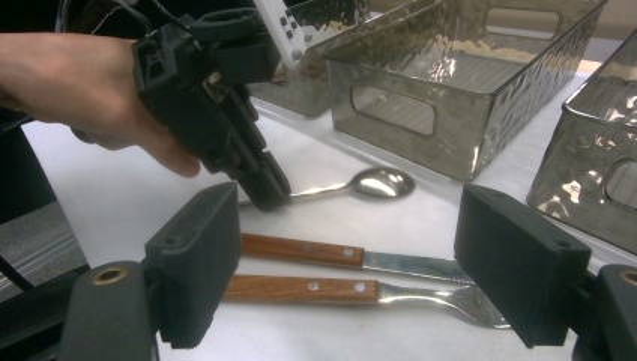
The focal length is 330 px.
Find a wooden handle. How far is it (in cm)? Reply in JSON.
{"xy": [251, 289], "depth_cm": 19.5}
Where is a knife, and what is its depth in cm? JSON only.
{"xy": [259, 245], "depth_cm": 22.1}
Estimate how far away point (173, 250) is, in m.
0.064
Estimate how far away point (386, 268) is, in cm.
20.2
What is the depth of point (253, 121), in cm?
24.5
